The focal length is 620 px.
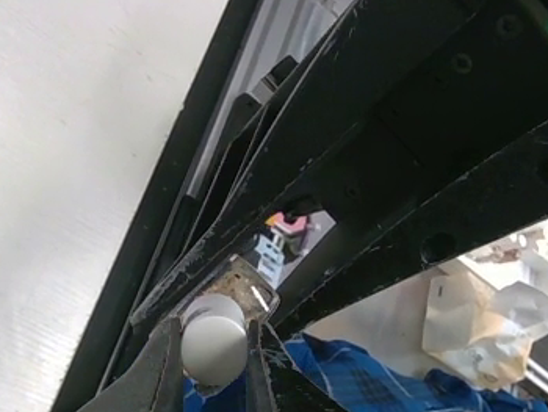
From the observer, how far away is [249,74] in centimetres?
65.1

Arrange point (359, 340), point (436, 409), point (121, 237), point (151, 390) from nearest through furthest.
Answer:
1. point (151, 390)
2. point (121, 237)
3. point (436, 409)
4. point (359, 340)

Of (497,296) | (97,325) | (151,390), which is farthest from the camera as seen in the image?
(497,296)

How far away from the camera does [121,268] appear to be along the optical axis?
1.656ft

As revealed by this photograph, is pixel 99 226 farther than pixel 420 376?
No

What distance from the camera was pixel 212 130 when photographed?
60.1 cm

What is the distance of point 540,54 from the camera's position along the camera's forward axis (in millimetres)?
146

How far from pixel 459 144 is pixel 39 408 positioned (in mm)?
379

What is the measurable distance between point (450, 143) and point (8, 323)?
14.48 inches

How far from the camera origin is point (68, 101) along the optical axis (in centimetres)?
50.6

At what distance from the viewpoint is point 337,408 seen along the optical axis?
0.303ft

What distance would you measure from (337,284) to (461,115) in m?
0.054

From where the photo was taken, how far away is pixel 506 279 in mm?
836

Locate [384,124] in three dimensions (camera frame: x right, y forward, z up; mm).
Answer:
(31, 181, 23)

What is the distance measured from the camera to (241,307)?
163 mm

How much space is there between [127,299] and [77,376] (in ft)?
0.251

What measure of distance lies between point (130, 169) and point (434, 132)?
15.64 inches

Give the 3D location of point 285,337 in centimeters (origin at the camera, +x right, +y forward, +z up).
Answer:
(0.3, 17.4, -3.8)

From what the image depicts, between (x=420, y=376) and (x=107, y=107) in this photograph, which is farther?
(x=420, y=376)

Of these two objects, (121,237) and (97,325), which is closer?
(97,325)

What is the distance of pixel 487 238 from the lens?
0.518 feet

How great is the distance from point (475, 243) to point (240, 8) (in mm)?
565

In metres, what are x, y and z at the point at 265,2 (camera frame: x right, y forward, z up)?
(-0.011, 0.696, 0.221)
